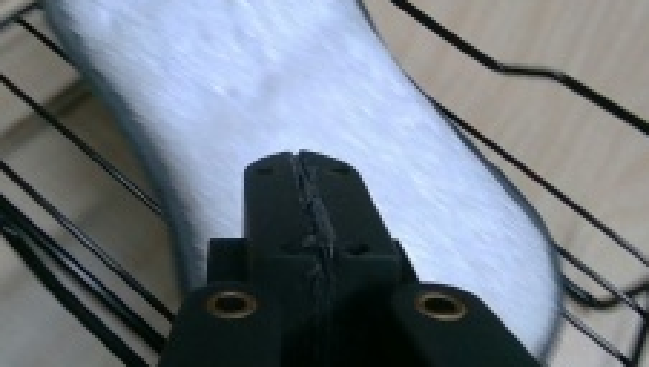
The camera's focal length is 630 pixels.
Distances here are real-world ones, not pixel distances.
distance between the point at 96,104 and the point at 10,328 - 79mm
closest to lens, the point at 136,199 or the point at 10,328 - The point at 10,328
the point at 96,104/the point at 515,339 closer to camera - The point at 515,339
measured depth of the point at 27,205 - 178mm
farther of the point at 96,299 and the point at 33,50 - The point at 33,50
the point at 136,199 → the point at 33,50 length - 69mm
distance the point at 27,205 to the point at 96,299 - 37mm
